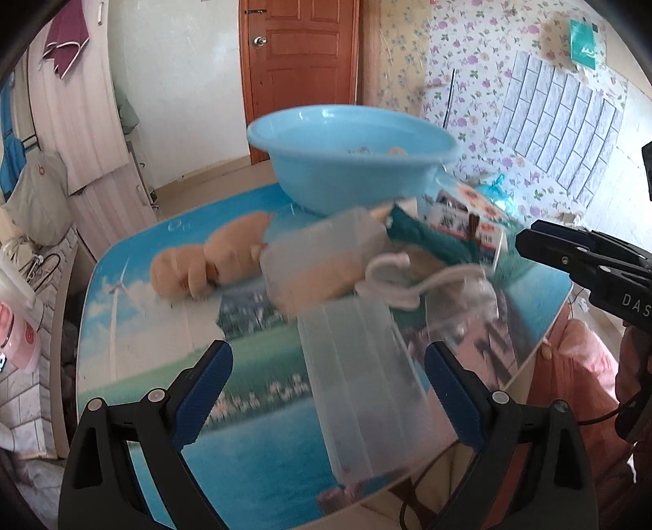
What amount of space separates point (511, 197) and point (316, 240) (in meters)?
1.417

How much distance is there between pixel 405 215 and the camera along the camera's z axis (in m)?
0.194

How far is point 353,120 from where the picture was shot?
0.336m

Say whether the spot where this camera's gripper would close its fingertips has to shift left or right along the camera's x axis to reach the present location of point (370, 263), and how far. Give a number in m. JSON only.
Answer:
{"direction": "right", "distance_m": 0.030}

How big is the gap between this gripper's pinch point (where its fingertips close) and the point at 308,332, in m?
0.047

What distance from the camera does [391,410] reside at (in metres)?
0.136

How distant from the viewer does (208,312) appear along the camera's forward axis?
185mm

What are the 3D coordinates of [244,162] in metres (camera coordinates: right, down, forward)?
(-0.556, -0.740, 1.493)

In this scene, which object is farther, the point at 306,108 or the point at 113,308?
the point at 306,108

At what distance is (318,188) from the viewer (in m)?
0.223

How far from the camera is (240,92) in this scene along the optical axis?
114.9 cm

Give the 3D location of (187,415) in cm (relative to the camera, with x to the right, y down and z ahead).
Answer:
(-4.6, 4.7, 6.3)

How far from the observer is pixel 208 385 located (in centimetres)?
8.2

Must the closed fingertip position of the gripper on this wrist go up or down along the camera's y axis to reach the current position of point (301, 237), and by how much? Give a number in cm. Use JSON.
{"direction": "up", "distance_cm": 5.7}

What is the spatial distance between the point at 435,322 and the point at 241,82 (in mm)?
1608

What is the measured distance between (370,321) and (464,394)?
11.3cm

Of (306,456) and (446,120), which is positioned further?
(446,120)

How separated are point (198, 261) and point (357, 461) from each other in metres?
0.174

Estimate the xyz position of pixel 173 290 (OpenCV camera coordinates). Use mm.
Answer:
(-120, 13, 168)

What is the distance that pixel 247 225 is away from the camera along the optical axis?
190 mm

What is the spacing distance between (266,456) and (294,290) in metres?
0.115

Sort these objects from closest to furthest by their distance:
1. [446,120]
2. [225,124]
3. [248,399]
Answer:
1. [248,399]
2. [446,120]
3. [225,124]

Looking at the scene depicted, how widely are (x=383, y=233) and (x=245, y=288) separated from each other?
12.0 centimetres

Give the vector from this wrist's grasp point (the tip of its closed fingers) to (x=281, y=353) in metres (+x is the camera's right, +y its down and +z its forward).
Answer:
(-0.031, 0.020, 0.034)

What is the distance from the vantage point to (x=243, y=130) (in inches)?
52.97

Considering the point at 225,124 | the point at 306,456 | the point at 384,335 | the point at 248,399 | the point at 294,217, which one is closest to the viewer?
the point at 306,456
